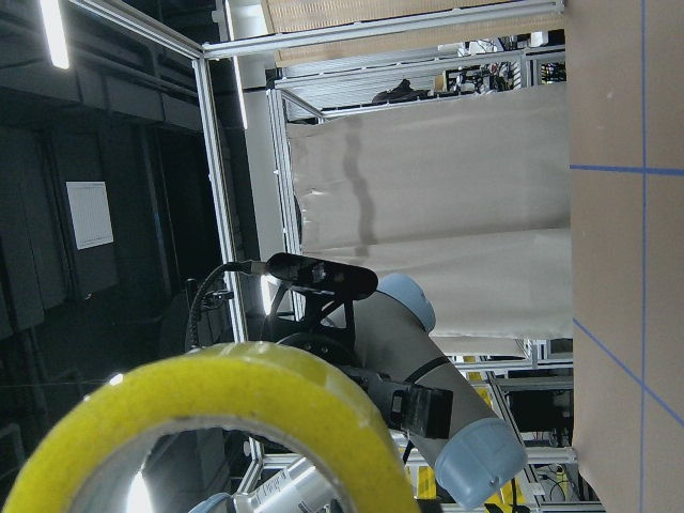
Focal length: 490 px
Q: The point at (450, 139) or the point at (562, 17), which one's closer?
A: the point at (562, 17)
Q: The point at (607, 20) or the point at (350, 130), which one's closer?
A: the point at (607, 20)
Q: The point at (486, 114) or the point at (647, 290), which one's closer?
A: the point at (647, 290)
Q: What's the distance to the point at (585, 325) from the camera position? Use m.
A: about 1.22 m
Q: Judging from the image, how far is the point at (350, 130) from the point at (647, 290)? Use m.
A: about 1.25 m
